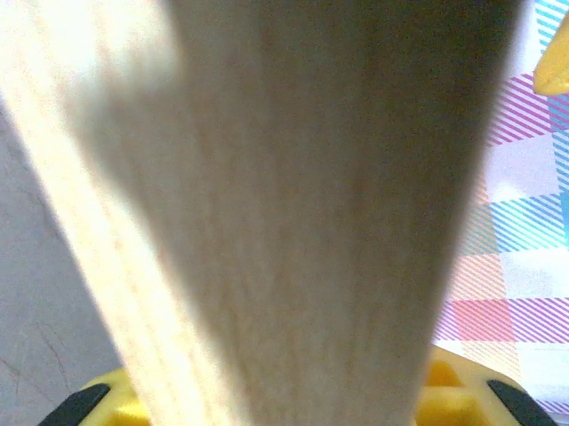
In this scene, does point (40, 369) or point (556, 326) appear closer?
point (40, 369)

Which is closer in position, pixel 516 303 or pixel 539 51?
pixel 539 51

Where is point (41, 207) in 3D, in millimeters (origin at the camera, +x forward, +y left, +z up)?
(159, 110, 3)

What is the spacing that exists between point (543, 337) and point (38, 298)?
72.0 centimetres

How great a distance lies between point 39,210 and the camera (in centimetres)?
15.8

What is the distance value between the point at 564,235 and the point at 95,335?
0.617m

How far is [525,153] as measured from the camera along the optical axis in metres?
0.496

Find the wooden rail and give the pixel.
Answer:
[293, 222]

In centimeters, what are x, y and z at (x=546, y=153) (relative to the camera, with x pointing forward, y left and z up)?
(48.5, -37.3, 8.5)

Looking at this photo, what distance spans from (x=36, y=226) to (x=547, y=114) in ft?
1.911

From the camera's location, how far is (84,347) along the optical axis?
0.541ft

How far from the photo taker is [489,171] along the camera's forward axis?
0.524 meters

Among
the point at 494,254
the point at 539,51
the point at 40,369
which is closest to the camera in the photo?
the point at 40,369

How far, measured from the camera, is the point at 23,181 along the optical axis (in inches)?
6.04

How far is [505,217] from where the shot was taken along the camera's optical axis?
53.9 cm

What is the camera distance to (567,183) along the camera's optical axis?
487 millimetres

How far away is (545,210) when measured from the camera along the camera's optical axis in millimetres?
512

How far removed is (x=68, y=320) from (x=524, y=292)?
0.650 m
